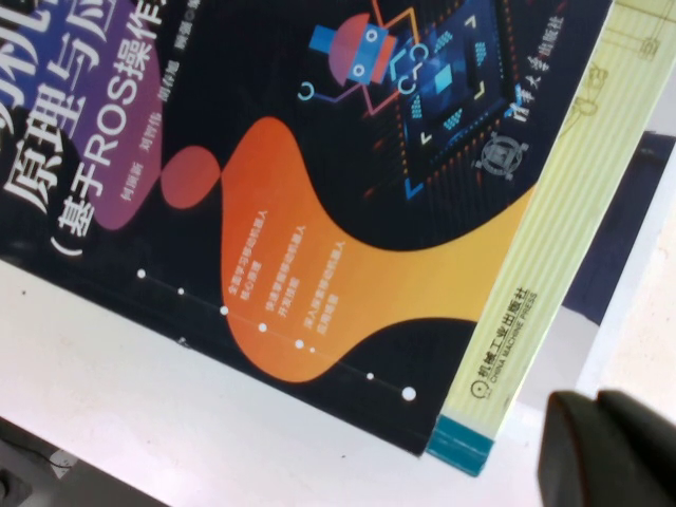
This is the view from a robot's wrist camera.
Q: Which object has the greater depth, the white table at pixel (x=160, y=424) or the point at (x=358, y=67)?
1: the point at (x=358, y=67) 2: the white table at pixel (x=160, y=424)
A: 2
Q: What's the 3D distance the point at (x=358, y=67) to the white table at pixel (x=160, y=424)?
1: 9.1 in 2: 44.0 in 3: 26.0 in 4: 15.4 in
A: 1
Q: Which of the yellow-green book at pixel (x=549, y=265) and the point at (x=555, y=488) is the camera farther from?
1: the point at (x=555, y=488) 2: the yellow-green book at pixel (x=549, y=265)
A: 2
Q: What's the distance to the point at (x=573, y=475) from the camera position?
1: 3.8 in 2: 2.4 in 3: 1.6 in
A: 1
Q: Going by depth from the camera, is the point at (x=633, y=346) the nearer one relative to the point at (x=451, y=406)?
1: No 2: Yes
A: 1
